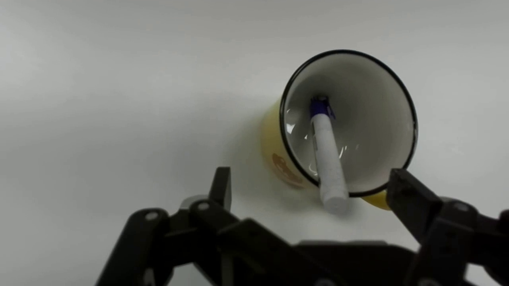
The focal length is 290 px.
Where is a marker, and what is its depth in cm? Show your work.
Position in the image: (328, 155)
Endpoints: (315, 158), (338, 155)
Span in pixels = sqrt((338 - 315)^2 + (158 - 155)^2) = 23 px
True span ≈ 1.3 cm
Distance = focal length * true span / span in pixels = 290 * 1.3 / 23 = 16.4 cm
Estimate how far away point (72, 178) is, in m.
0.23
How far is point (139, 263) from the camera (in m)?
0.09
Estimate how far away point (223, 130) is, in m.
0.25
